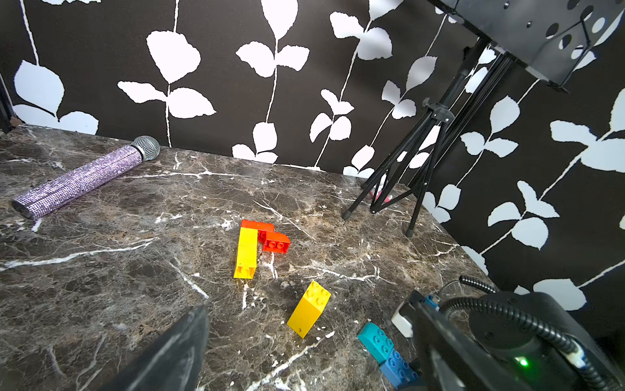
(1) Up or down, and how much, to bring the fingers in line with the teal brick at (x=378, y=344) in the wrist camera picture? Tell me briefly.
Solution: 10.6 inches down relative to the gripper axis.
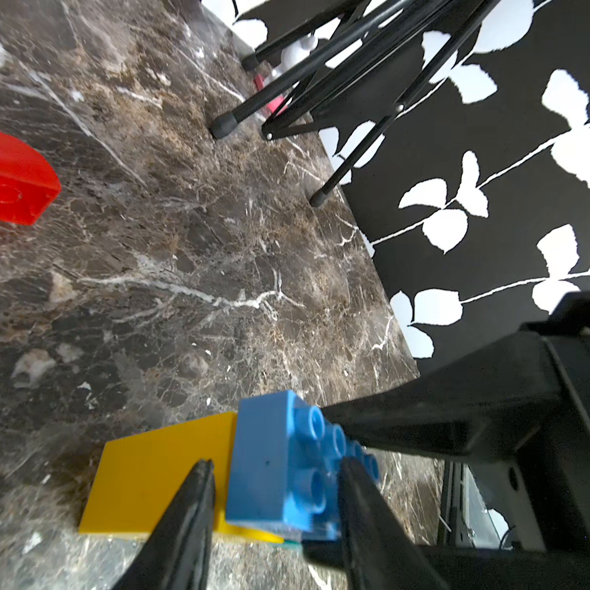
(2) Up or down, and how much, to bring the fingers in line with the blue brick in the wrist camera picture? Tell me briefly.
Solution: 0.6 inches up relative to the gripper axis.
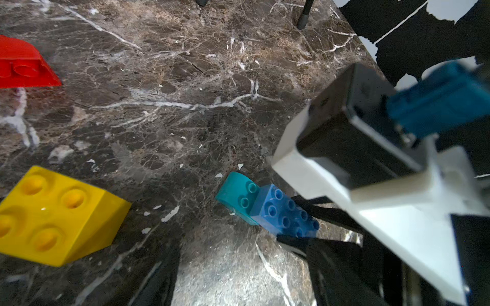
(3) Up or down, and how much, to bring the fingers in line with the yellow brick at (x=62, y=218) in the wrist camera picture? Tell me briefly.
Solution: 1.1 inches up relative to the gripper axis.
